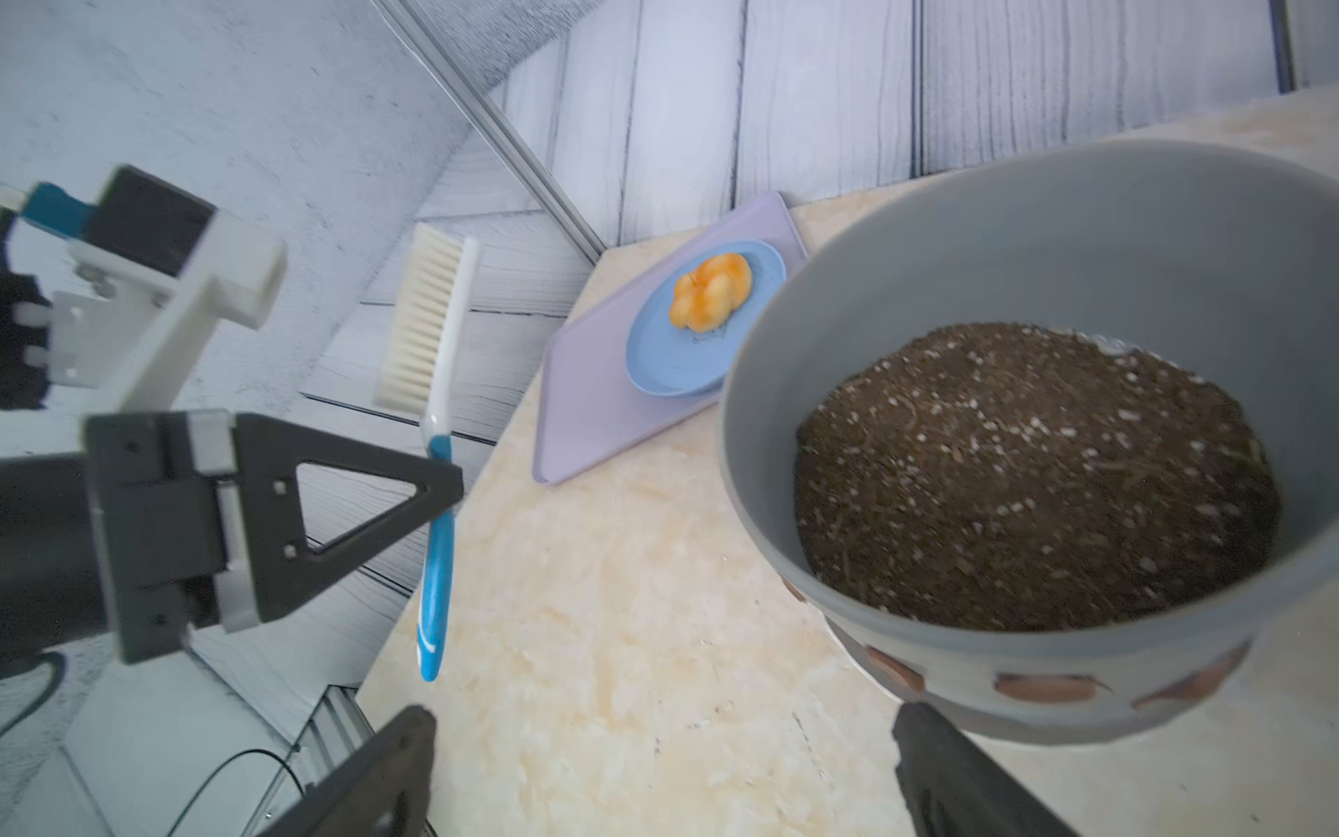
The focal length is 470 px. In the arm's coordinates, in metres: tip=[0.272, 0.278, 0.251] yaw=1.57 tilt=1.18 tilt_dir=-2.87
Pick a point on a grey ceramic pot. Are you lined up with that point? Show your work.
Grey ceramic pot: pixel (1164, 245)
Where the gripper would land if lowered vertically: (903, 774)
Gap right in the image ≈ 0.158 m
Gap up in the image ≈ 0.144 m
Image right, in the arm's axes = (cos(yaw), sin(yaw)) = (cos(1.57), sin(1.57)) = (0.001, 1.000)
Image up, in the arm's axes = (-sin(yaw), cos(yaw)) = (-1.000, 0.001)
Move = gap right × image right + gap up × image up = 0.158 × (0.001, 1.000) + 0.144 × (-1.000, 0.001) = (-0.144, 0.158) m
Target = tip + move = (0.272, 0.278) + (-0.144, 0.158) = (0.128, 0.436) m
Length of the move = √((-0.144)² + 0.158²) = 0.214 m
Lined up (within 0.02 m)? 0.214 ≥ 0.02, so no
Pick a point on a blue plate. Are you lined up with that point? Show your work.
Blue plate: pixel (681, 361)
Where the gripper would land if lowered vertically: (903, 774)
Gap right in the image ≈ -0.127 m
Gap up in the image ≈ 0.349 m
Image right, in the arm's axes = (cos(yaw), sin(yaw)) = (cos(1.57), sin(1.57)) = (0.001, 1.000)
Image up, in the arm's axes = (-sin(yaw), cos(yaw)) = (-1.000, 0.001)
Move = gap right × image right + gap up × image up = -0.127 × (0.001, 1.000) + 0.349 × (-1.000, 0.001) = (-0.349, -0.127) m
Target = tip + move = (0.272, 0.278) + (-0.349, -0.127) = (-0.077, 0.151) m
Length of the move = √((-0.349)² + (-0.127)²) = 0.371 m
Lined up (within 0.02 m)? 0.371 ≥ 0.02, so no
